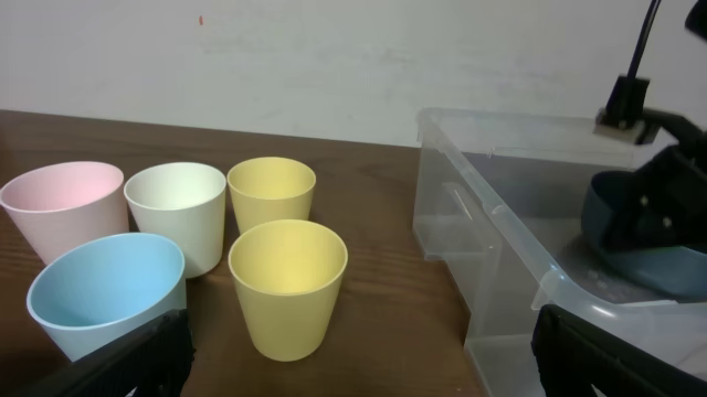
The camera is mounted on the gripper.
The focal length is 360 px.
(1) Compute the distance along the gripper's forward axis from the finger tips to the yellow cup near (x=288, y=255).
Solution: 15.5 centimeters
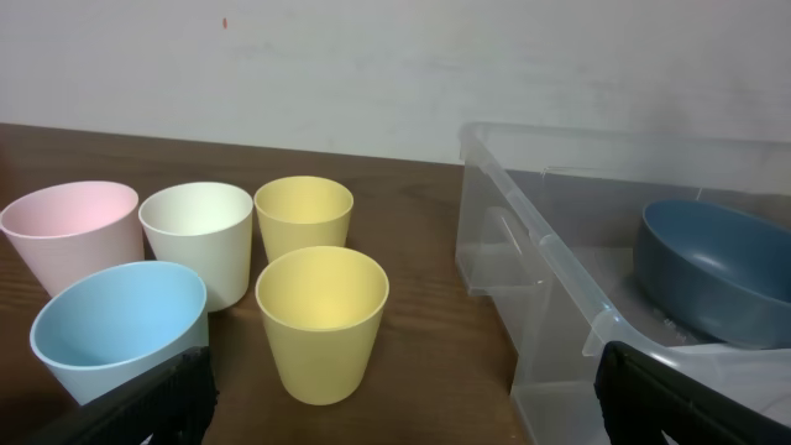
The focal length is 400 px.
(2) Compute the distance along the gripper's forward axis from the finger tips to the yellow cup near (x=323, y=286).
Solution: 15.5 centimeters
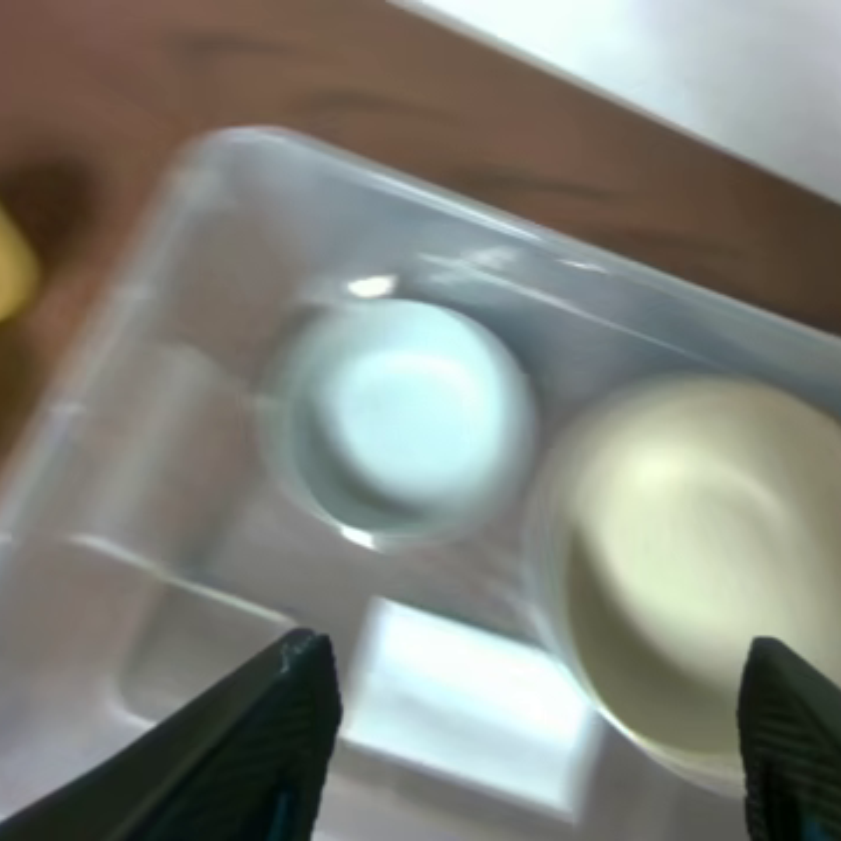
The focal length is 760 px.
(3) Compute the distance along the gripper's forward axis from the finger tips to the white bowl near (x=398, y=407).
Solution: 30.7 centimeters
